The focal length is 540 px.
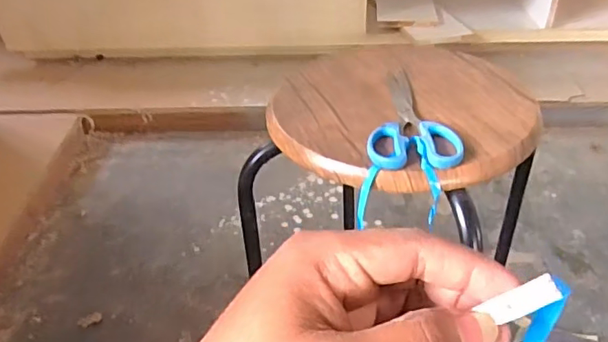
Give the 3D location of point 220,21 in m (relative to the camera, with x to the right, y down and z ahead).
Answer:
(-0.233, -0.417, 1.507)

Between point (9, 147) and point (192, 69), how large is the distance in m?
0.557

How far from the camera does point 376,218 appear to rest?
3.710ft

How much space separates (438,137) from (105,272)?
71.4 cm

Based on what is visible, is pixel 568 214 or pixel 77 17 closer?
pixel 568 214

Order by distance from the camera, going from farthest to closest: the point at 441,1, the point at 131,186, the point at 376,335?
the point at 441,1 → the point at 131,186 → the point at 376,335

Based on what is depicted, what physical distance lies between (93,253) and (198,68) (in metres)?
0.765

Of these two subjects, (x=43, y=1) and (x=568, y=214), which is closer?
(x=568, y=214)

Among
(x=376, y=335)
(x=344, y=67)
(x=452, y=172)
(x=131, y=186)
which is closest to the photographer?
(x=376, y=335)

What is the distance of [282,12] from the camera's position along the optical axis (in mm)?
1450

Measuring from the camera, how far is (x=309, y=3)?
1.425 m

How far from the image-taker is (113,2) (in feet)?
4.940

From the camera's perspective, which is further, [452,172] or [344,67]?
[344,67]

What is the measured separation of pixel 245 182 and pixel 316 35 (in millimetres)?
948

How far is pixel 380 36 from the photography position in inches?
58.27

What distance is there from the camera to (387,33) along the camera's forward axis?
1475 millimetres

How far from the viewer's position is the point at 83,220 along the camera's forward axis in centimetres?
112.3

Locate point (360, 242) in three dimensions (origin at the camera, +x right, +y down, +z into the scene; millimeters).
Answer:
(20, 25, 189)

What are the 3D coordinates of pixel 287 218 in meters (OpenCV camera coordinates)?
(-0.035, 0.098, 1.109)

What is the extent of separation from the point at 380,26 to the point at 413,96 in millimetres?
969

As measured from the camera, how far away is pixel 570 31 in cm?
143.2

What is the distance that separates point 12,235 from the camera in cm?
105.0

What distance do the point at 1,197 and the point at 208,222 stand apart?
1.409 ft
